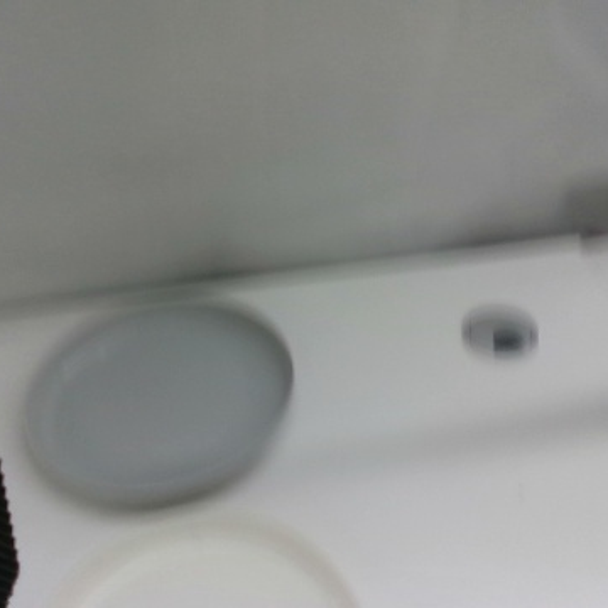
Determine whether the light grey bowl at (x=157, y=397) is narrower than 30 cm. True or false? True
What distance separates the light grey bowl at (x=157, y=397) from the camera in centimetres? 53.4
